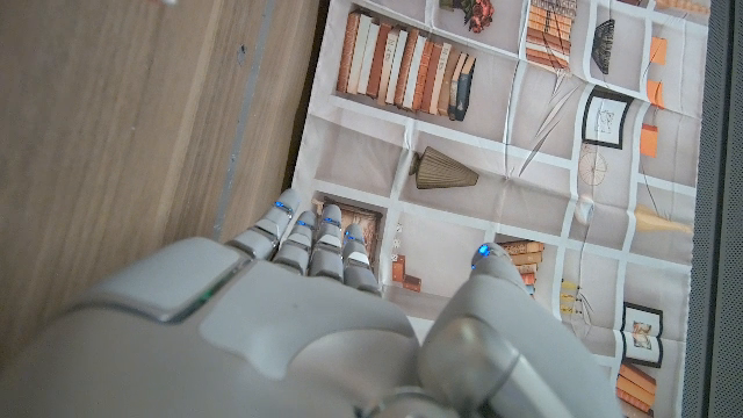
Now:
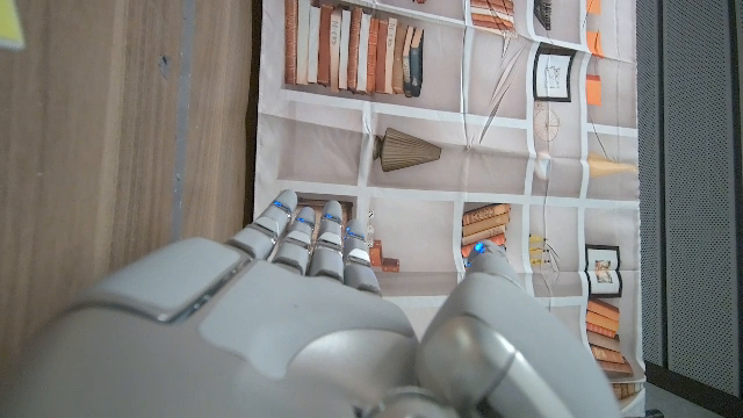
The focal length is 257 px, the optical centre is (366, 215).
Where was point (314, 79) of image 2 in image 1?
[363, 90]
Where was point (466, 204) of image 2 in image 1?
[497, 236]
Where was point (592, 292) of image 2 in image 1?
[627, 355]
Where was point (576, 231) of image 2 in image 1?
[614, 285]
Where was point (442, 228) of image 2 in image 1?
[470, 255]
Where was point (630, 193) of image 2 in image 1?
[681, 255]
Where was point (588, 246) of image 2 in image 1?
[626, 304]
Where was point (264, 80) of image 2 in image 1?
[317, 84]
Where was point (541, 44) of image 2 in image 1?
[596, 87]
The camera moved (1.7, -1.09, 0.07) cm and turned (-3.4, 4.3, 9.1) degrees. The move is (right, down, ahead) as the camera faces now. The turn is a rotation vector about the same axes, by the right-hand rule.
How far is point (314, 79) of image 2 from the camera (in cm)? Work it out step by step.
In image 1: (363, 90)
Lens distortion: small, but non-square pixels can throw off triangulation
Depth by eye ≈ 46.0 cm
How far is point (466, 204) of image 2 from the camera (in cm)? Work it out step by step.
In image 1: (497, 236)
Lens distortion: small
Corrected for the turn = (497, 236) rotated by (3.4, -4.3, -9.1) degrees = (474, 202)
Disparity in x = 474 − 466 = 8 px, too small to triangulate
Depth by eye ≈ 52.6 cm
